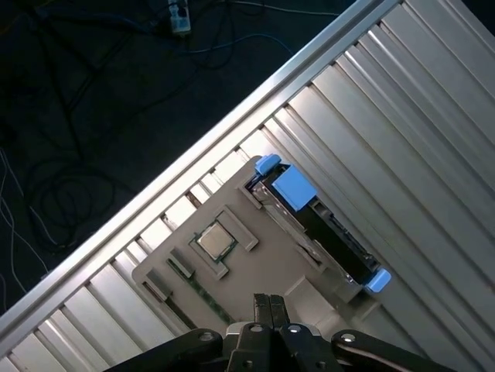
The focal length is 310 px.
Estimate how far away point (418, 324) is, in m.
0.366
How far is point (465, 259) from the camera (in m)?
0.371
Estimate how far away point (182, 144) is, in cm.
118.6
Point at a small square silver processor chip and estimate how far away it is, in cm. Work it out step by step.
Position in the image: (215, 240)
Edges: (205, 229), (226, 251)
Span in pixels = √((226 − 205)² + (251 − 229)²) = 30 px
Real span ≈ 3.4 cm
Distance = focal length × real span / span in pixels = 310 × 3.4 / 30 = 35.1 cm
